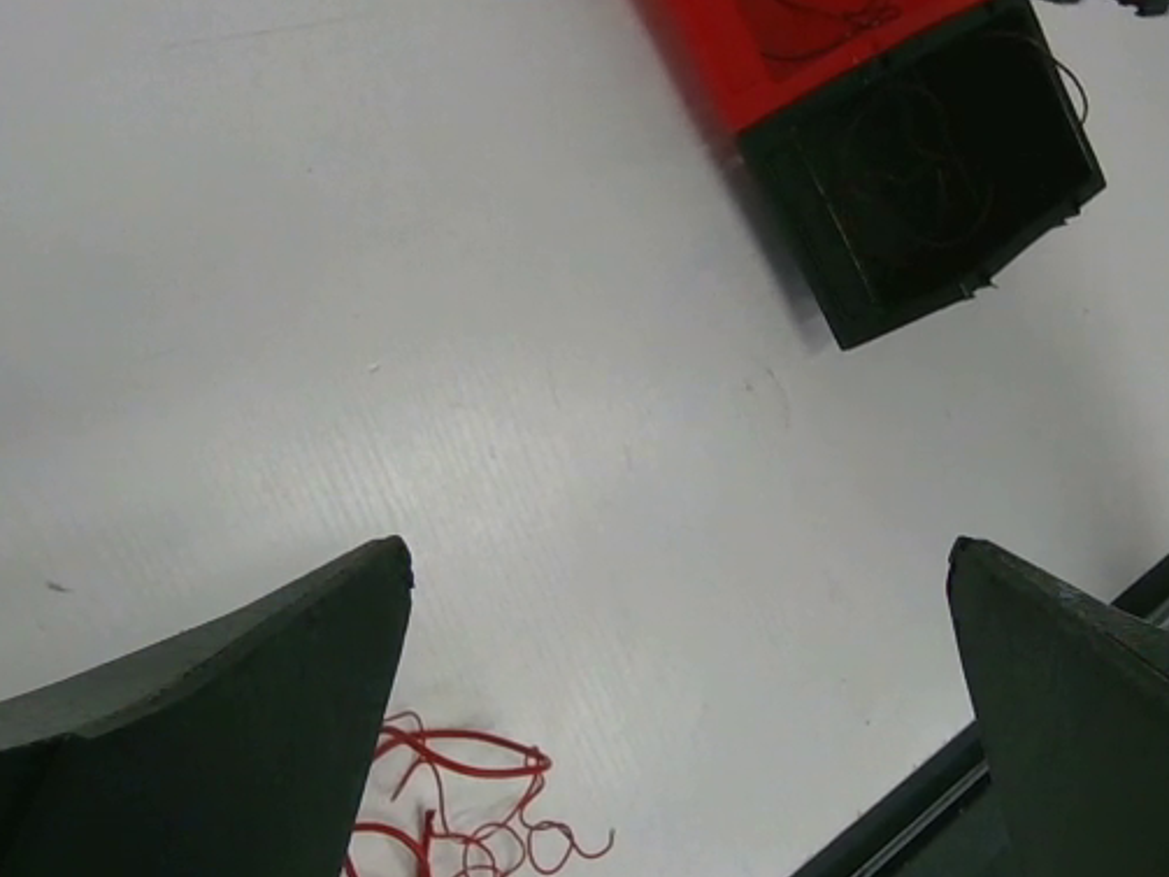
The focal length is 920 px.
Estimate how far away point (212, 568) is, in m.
0.335
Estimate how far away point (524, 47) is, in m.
0.415
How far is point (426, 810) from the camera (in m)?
0.367
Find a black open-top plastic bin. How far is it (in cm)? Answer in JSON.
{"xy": [921, 170], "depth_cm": 53.0}
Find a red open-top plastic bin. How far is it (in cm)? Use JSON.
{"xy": [777, 19], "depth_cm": 49.0}
